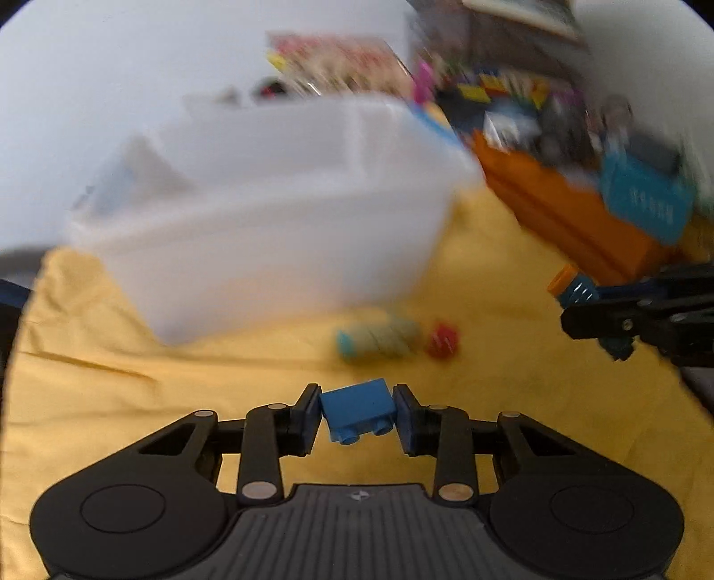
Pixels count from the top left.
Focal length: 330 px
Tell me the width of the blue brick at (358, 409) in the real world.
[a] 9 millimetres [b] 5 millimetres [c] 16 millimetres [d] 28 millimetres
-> d
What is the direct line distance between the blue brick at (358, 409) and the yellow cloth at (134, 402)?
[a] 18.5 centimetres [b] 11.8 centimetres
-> a
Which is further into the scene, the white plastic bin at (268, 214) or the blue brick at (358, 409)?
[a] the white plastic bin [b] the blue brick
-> a
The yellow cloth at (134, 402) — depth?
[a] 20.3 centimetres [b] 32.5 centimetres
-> a
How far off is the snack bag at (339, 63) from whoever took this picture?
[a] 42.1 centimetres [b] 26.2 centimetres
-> a
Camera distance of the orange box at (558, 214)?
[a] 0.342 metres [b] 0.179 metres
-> a
